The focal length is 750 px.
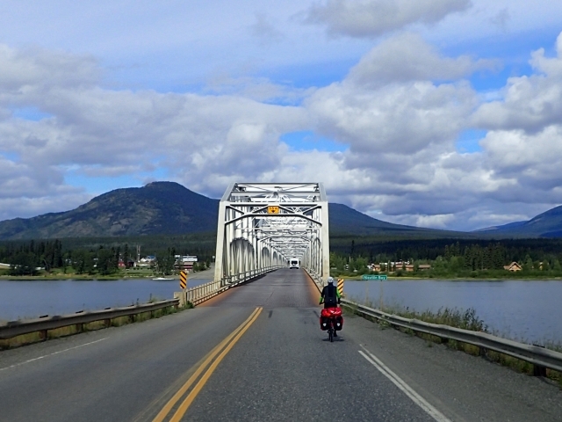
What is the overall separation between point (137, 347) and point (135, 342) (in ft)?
4.61

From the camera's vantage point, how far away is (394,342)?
17.6m

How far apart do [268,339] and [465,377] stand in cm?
701

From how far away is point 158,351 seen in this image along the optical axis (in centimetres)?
1487

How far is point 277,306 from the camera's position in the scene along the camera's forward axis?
115ft

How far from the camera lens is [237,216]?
57219 mm

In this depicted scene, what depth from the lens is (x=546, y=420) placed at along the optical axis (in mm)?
8000

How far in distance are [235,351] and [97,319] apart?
26.8 feet

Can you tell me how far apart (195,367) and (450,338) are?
6.23m

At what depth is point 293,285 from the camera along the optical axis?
61187 millimetres

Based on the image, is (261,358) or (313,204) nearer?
(261,358)

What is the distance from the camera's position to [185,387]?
9883 mm

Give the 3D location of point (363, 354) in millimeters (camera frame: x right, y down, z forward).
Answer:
(1596, 2792, 14554)

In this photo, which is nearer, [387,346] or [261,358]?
[261,358]

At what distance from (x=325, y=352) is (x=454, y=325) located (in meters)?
5.54

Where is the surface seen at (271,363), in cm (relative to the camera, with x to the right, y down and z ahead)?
(-16, 259, 1274)

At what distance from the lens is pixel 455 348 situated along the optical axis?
15937 millimetres

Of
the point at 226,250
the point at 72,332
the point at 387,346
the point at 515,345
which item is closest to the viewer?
the point at 515,345

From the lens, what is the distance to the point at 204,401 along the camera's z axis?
8.86 m

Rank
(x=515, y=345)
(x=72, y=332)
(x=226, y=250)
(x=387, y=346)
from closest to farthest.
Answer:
(x=515, y=345)
(x=387, y=346)
(x=72, y=332)
(x=226, y=250)

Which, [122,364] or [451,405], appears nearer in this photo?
[451,405]

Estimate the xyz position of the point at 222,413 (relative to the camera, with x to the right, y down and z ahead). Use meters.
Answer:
(-0.63, 2.20, 8.12)

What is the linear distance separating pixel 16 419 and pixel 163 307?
22.3m
